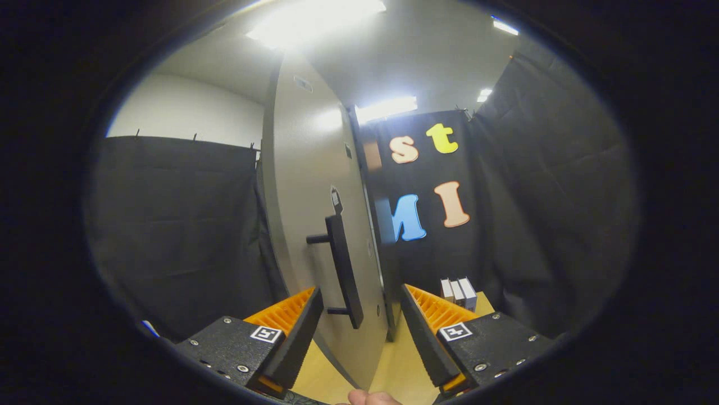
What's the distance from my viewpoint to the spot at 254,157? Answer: 1352 millimeters, roughly.
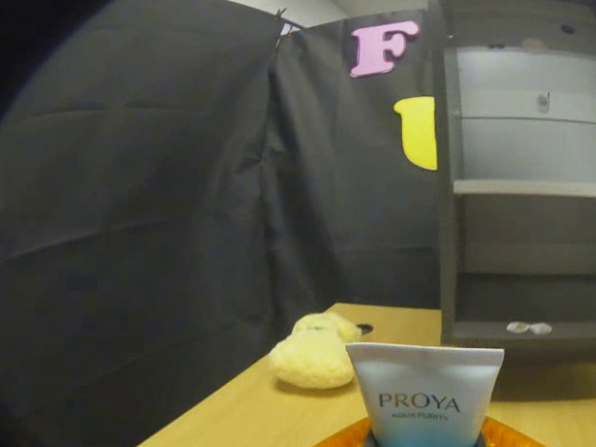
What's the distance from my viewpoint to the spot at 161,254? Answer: 813 millimeters, roughly.
